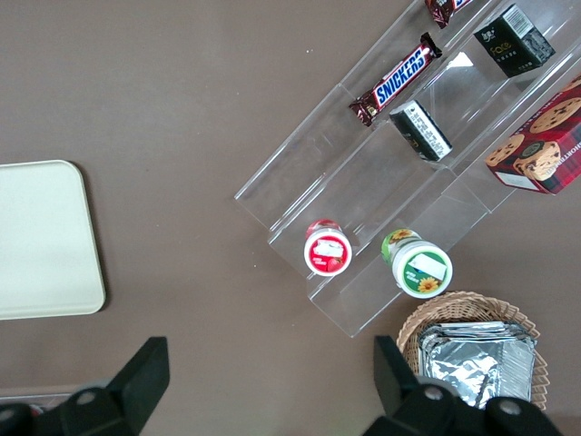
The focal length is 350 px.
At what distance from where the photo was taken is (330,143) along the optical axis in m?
0.545

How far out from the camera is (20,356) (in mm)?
636

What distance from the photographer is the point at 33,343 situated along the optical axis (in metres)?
0.630

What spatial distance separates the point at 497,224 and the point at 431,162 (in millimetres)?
207

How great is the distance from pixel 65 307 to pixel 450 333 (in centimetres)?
64.4

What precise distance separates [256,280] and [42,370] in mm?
441

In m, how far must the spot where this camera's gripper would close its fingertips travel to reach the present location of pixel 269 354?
0.502

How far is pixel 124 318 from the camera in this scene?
61.5 cm

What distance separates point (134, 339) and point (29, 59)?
1.595 feet

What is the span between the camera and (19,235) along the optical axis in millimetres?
590

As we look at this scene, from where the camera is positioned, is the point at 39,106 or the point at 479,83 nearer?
the point at 479,83

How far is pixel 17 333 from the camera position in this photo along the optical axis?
0.627 metres

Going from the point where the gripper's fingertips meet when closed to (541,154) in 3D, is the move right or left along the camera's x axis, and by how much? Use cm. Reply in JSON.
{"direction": "right", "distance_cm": 23.7}

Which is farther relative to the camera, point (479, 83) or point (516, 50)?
point (479, 83)

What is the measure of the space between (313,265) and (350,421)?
1.318 feet

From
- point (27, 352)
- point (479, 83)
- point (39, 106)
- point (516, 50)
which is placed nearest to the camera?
point (516, 50)

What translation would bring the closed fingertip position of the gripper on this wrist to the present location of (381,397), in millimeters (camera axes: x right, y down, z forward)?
(41, 11, -31)

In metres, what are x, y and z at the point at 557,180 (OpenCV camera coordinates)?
(0.245, -0.036, 0.322)

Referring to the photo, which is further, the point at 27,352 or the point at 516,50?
the point at 27,352

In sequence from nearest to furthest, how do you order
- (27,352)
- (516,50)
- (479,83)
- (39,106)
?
(516,50), (479,83), (39,106), (27,352)

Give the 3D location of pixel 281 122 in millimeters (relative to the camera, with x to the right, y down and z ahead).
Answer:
(-20, -149, 542)

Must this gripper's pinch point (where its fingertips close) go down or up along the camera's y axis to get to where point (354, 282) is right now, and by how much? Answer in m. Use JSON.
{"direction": "down", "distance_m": 0.043}

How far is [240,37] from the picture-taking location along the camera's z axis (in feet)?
1.708

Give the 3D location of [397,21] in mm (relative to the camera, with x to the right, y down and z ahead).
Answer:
(150, -289, 509)

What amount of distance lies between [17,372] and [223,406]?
386 mm

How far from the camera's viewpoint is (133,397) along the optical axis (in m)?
0.109

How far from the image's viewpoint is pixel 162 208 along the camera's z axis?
57.5 cm
